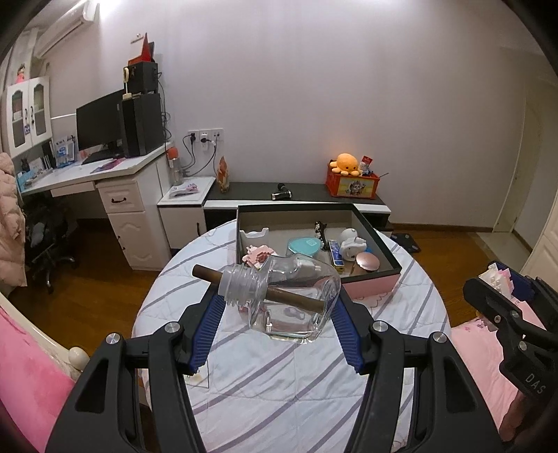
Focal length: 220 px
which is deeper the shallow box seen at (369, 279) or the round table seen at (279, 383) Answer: The shallow box
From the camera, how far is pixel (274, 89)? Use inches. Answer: ~45.7 in
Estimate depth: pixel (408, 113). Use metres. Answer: ~1.216 m
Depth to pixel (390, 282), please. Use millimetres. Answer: ~335 mm
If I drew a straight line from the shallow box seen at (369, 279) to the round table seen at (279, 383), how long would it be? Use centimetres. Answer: ~21.2 cm
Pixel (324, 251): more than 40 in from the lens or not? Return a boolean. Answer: False
